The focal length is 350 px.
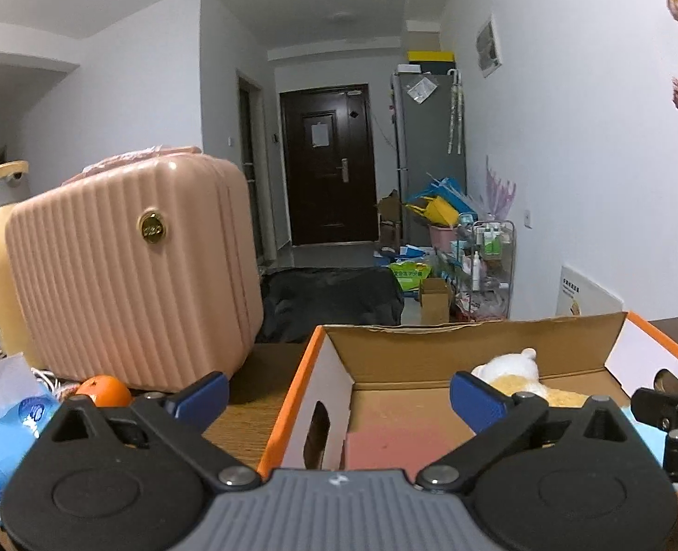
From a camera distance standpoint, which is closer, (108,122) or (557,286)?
(557,286)

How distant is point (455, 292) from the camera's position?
2107 mm

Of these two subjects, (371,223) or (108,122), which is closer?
(108,122)

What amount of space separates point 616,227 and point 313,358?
3.569 feet

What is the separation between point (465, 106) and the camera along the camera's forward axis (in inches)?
95.13

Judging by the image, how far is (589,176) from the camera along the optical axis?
96.2cm

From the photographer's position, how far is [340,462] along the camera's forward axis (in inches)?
9.05

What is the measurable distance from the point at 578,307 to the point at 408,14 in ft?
10.425

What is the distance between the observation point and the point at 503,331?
0.295 metres

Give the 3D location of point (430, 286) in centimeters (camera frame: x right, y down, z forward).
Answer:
(55.7, 6.7, 208.3)

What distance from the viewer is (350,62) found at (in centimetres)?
399.2

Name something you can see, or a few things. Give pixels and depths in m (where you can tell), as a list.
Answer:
- blue tissue pack [3, 425]
- pink ribbed suitcase [133, 272]: 0.274 m
- pink sponge block [389, 446]

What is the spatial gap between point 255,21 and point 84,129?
2.037 meters

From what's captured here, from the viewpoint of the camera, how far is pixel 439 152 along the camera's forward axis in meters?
2.645

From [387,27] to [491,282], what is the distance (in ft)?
10.825

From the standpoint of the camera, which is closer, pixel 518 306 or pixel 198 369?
pixel 198 369

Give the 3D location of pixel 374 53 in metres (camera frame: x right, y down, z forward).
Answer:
(0.461, -2.905, 3.868)

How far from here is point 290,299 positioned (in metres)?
1.168
